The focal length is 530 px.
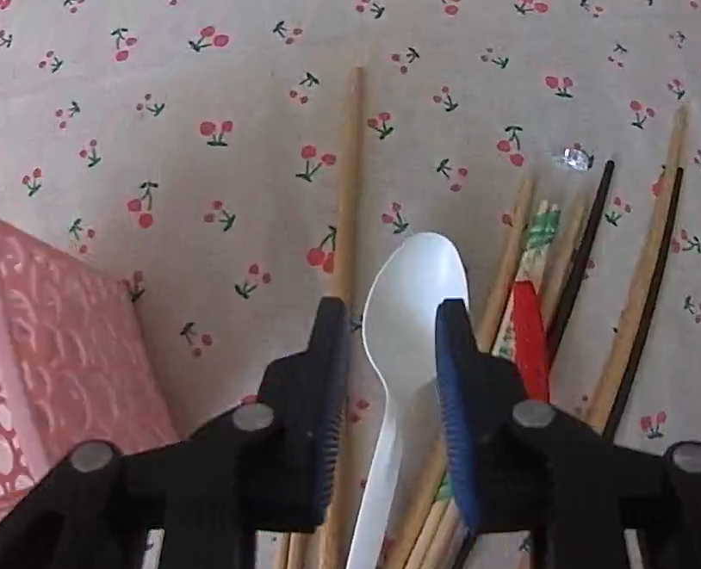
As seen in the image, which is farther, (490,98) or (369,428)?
(490,98)

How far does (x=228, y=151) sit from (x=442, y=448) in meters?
0.137

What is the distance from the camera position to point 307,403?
0.091m

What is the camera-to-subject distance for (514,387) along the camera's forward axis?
0.296 feet

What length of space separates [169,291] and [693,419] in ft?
0.718

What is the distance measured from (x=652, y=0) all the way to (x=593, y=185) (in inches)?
4.82

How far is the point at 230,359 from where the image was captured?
0.188 meters

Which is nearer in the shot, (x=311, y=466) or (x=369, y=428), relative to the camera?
(x=311, y=466)

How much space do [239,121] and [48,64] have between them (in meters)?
0.101

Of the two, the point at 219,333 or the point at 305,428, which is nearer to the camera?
the point at 305,428

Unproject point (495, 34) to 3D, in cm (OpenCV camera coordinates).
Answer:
(6.4, -11.0, 21.0)

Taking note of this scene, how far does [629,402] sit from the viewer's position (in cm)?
18.9

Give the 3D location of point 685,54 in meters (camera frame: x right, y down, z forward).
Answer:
(0.173, -0.112, 0.213)

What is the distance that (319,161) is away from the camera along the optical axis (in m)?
0.200

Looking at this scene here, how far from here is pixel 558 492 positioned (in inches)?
2.57

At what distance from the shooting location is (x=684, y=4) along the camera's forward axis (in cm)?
21.8

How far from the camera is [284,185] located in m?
0.198

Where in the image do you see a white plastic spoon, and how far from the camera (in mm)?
(413,279), 181 mm
